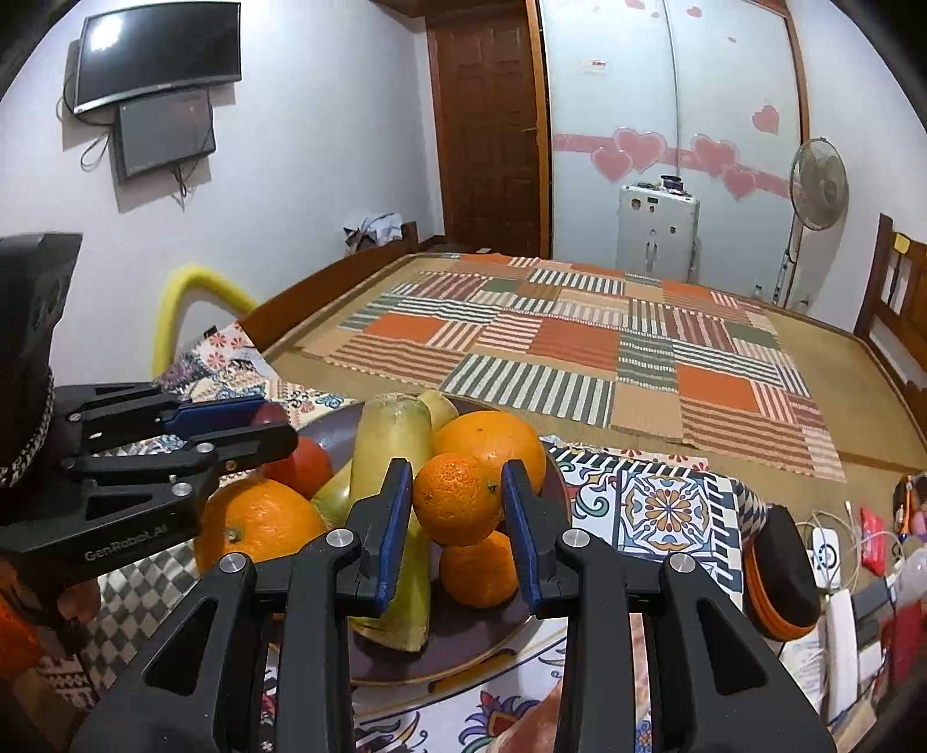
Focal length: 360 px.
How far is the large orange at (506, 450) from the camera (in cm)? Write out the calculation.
Real span: about 5.3 cm
Opposite edges: (450, 422), (545, 469)
Apparent span = sqrt((545 - 450)^2 + (469 - 422)^2) = 106 px
Depth = focal length * real span / apparent span = 360 * 5.3 / 106 = 18.0 cm
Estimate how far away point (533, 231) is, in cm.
243.7
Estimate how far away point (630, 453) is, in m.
0.459
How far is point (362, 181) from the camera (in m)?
1.822
